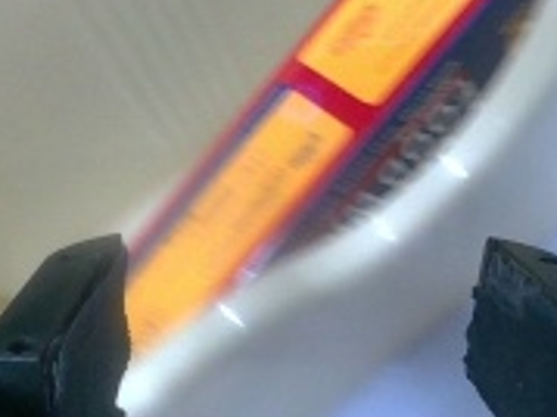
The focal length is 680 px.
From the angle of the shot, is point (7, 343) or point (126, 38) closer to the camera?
point (7, 343)

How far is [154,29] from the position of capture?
0.28 meters

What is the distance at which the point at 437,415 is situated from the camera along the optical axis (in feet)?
0.87

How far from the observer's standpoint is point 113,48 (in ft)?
0.89

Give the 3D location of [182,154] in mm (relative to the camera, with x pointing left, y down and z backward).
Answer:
(47, -26, -323)

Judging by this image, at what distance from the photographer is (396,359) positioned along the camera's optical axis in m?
0.28

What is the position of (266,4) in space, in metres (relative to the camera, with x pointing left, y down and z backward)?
(0.006, -0.089, -0.303)

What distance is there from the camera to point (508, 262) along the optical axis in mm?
94

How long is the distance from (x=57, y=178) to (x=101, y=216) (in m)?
0.03

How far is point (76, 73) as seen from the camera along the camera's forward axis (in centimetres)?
27.0

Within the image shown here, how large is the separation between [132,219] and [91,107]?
0.211 feet

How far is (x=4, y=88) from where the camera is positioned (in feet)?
0.84

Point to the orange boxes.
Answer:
(306, 147)

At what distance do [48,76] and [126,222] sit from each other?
86 millimetres

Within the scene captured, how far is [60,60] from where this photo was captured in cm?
26.2

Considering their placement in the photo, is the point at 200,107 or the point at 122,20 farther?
the point at 200,107

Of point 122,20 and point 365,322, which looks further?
point 122,20

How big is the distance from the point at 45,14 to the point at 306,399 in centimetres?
17.1
